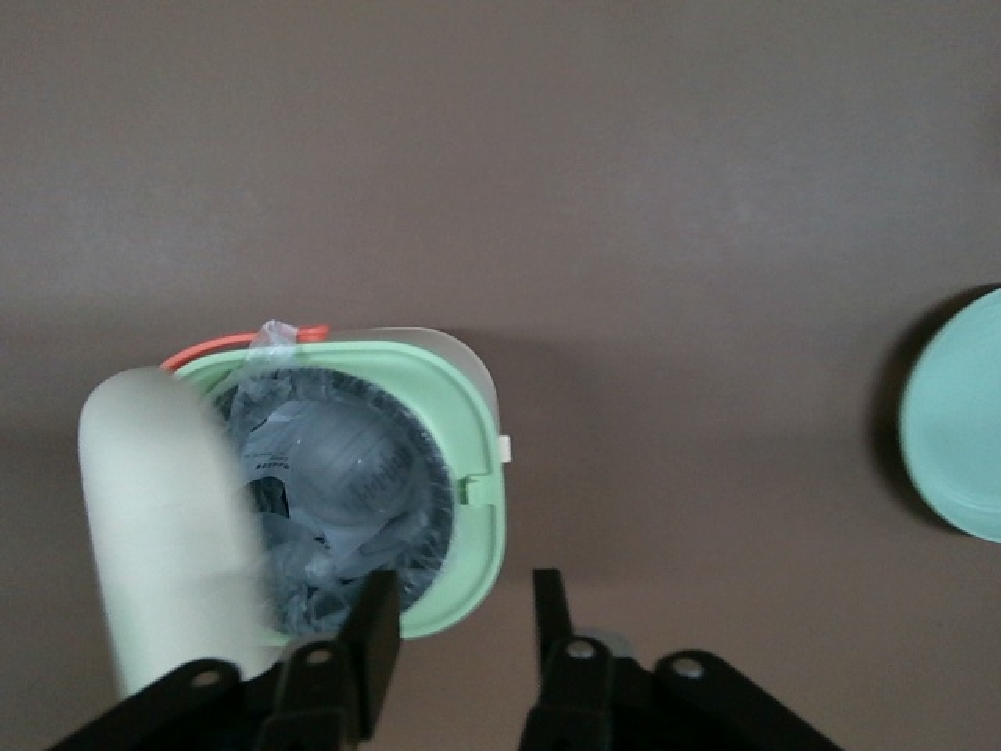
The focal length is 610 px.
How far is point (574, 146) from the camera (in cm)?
43.4
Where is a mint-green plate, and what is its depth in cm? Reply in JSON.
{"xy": [950, 407], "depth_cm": 44.5}
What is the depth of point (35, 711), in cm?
51.4
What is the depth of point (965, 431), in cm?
44.9
